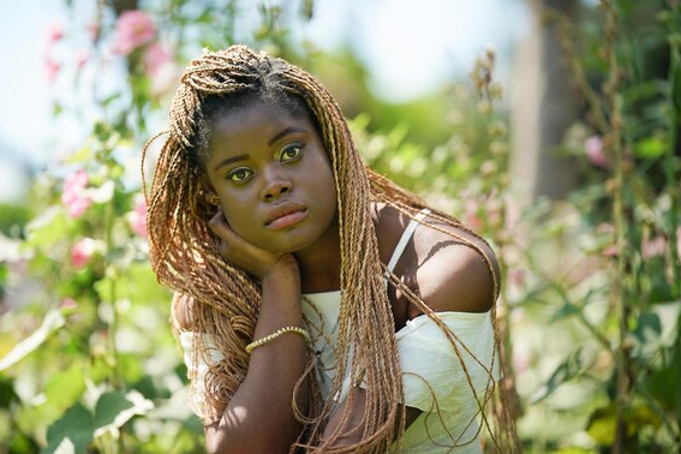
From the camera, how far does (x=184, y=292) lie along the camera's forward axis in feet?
6.05

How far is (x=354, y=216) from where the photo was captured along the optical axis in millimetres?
1686

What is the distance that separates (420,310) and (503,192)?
1105 mm

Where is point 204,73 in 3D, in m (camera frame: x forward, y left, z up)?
(1.68, 0.27, 0.31)

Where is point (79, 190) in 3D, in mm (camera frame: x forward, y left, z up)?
(2211, 689, 97)

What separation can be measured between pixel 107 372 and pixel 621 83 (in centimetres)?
172

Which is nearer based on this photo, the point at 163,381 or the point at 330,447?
the point at 330,447

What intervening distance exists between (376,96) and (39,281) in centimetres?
1804

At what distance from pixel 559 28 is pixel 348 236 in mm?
1218

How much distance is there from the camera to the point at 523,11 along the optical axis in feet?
18.9

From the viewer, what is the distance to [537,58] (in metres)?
5.42

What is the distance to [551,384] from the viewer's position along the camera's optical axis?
216 cm

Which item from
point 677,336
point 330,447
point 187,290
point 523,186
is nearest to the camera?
point 330,447

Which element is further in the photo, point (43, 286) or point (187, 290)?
point (43, 286)

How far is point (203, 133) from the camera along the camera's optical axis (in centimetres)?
167

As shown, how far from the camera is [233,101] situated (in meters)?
1.64

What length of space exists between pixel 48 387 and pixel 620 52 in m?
1.84

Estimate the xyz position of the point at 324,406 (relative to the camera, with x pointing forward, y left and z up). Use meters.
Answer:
(1.65, 0.03, -0.35)

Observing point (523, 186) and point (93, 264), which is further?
point (523, 186)

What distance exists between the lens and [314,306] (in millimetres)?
1859

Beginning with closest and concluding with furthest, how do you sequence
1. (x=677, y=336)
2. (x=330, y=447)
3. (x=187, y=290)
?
(x=330, y=447), (x=187, y=290), (x=677, y=336)

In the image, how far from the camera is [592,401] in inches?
116

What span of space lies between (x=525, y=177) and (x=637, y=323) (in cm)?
329
